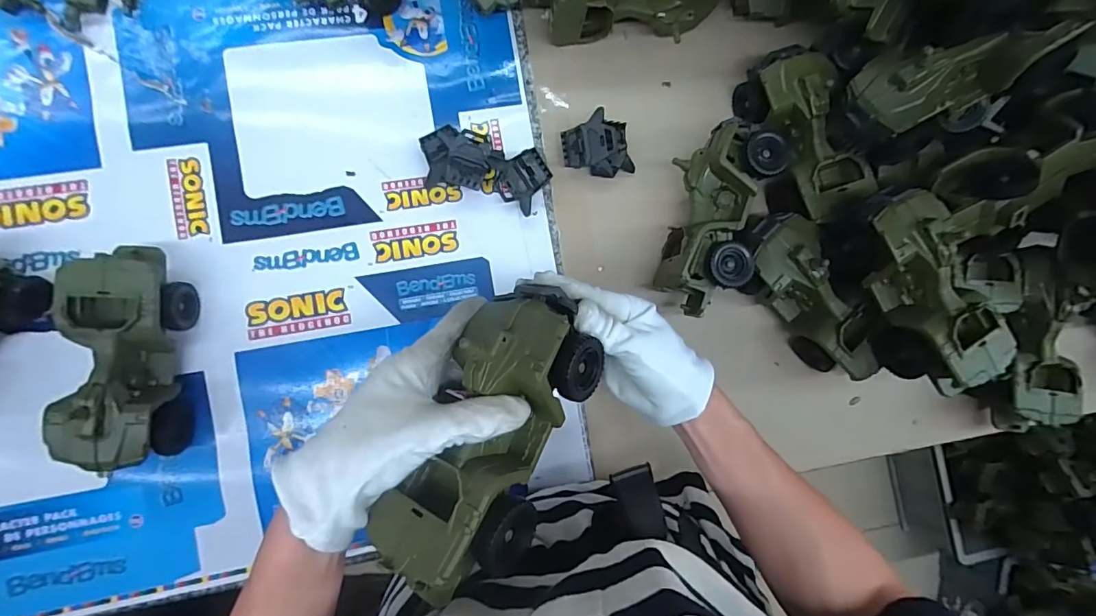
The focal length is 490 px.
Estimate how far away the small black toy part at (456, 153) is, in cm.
50.4
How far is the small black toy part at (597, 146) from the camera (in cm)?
51.9
